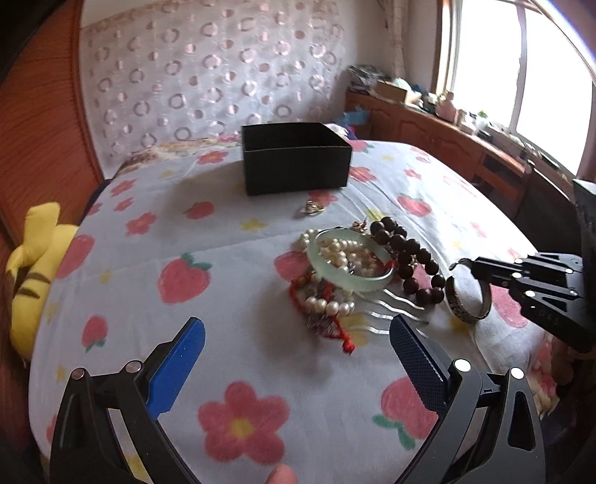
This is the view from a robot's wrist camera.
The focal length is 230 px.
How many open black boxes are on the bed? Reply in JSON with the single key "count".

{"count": 1}

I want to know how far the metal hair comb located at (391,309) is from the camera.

Maybe 16.1 cm.

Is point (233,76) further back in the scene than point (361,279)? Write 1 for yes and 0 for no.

1

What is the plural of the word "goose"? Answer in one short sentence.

The plural of "goose" is "geese".

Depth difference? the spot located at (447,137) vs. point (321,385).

My estimate is 96.5 cm.

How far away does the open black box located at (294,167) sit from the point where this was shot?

Around 24.5 cm.

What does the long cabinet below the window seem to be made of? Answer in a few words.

Reddish-brown wood

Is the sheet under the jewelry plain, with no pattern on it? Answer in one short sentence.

No, it is printed with strawberries and flowers.

